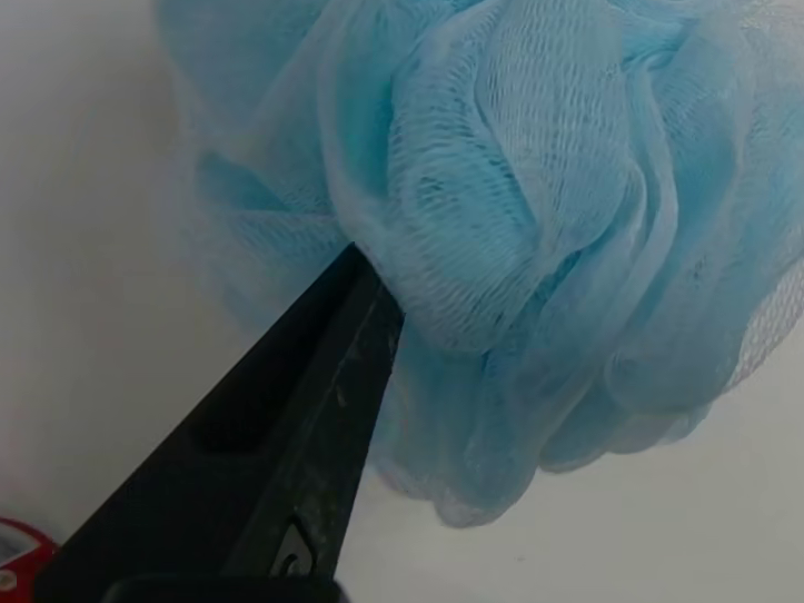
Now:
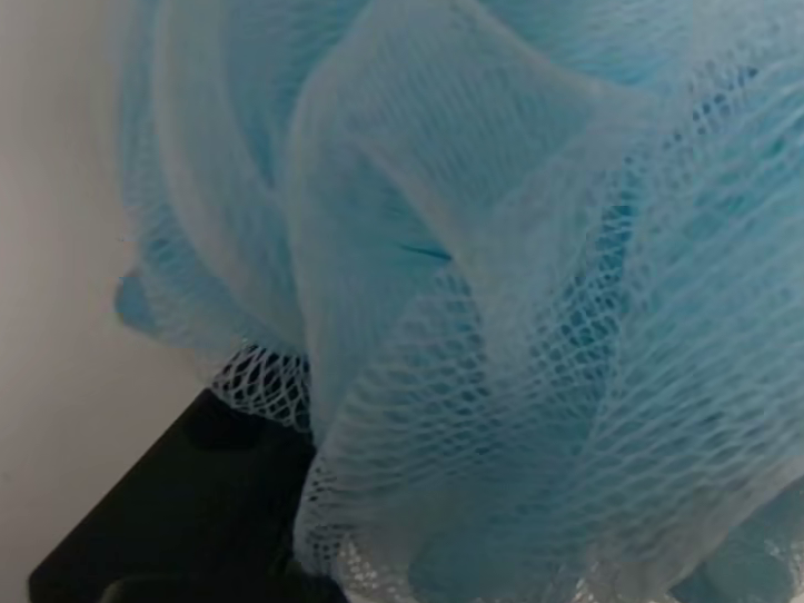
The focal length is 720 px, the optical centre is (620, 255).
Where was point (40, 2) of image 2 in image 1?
[41, 40]
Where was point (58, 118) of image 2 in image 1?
[66, 126]
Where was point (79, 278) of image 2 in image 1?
[97, 247]
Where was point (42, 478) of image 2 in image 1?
[87, 410]
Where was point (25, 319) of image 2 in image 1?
[58, 286]
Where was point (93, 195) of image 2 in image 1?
[101, 180]
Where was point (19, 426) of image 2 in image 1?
[64, 371]
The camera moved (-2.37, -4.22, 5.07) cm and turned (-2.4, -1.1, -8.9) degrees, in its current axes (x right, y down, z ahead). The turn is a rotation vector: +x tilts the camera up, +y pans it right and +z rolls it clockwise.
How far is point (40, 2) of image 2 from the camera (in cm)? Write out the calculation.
In image 1: (41, 40)
Lens distortion: too large to triangulate
Estimated depth ≈ 16.8 cm
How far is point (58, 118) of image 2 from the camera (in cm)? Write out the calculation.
In image 1: (66, 126)
Lens distortion: too large to triangulate
Estimated depth ≈ 17.0 cm
